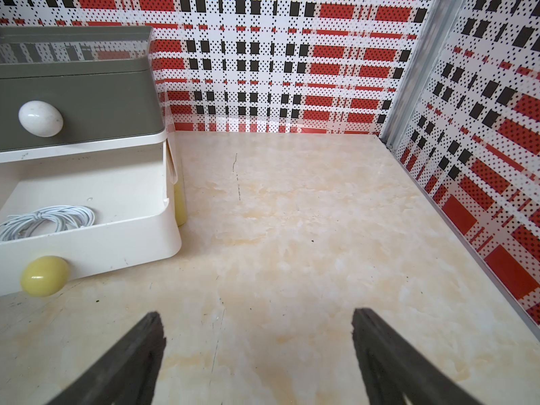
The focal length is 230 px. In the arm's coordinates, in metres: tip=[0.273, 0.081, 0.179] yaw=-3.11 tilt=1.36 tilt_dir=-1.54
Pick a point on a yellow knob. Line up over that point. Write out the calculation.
Yellow knob: at (46, 274)
Spot straight below the gripper: below the picture
Gap right in the picture ≈ -0.162 m
Gap up in the picture ≈ 0.058 m
Picture right, in the arm's axes = (cos(yaw), sin(yaw)) = (cos(-3.11), sin(-3.11)) = (-1.000, -0.032)
Picture up, in the arm's axes = (-sin(yaw), cos(yaw)) = (0.032, -1.000)
Move = gap right * picture right + gap up * picture up = -0.162 * (-1.000, -0.032) + 0.058 * (0.032, -1.000) = (0.164, -0.053) m
New position = tip + move = (0.273, 0.081) + (0.164, -0.053) = (0.437, 0.028) m
Length of the move = sqrt(0.164^2 + (-0.053)^2) = 0.172 m
Lined up before moving (within 0.02 m)? 0.172 >= 0.02, so no
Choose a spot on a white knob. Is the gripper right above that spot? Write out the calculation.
White knob: at (39, 117)
Spot straight below the gripper: below the picture
Gap right in the picture ≈ -0.189 m
Gap up in the picture ≈ 0.150 m
Picture right, in the arm's axes = (cos(yaw), sin(yaw)) = (cos(-3.11), sin(-3.11)) = (-1.000, -0.032)
Picture up, in the arm's axes = (-sin(yaw), cos(yaw)) = (0.032, -1.000)
Move = gap right * picture right + gap up * picture up = -0.189 * (-1.000, -0.032) + 0.150 * (0.032, -1.000) = (0.194, -0.144) m
New position = tip + move = (0.273, 0.081) + (0.194, -0.144) = (0.467, -0.063) m
Length of the move = sqrt(0.194^2 + (-0.144)^2) = 0.242 m
Lined up (within 0.02 m)? 0.242 >= 0.02, so no
